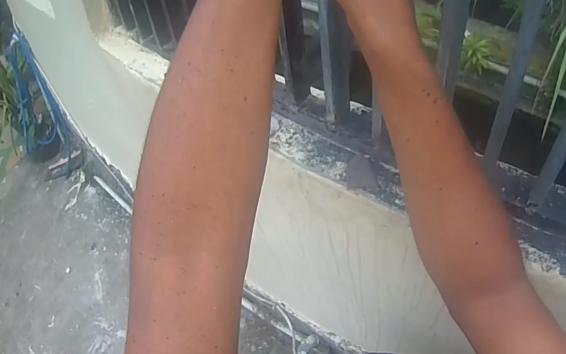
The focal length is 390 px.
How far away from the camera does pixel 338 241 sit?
570 millimetres

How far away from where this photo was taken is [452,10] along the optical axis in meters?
0.266

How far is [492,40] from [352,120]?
114.3cm

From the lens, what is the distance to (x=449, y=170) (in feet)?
0.848

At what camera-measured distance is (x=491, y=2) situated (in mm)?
1222

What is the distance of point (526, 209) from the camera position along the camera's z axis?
0.361 metres

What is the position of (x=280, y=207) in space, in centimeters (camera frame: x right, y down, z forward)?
(-0.4, 4.8, 61.7)

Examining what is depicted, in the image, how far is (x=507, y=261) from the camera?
270 millimetres

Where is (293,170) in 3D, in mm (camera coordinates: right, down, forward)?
(14, -9, 502)

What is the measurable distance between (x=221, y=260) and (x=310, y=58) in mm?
321

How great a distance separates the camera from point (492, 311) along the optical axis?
10.56 inches

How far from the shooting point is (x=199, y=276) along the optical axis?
0.221m

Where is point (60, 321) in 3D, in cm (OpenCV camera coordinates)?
(-130.2, 82.7, 185.1)

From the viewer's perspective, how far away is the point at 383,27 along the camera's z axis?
0.223 metres
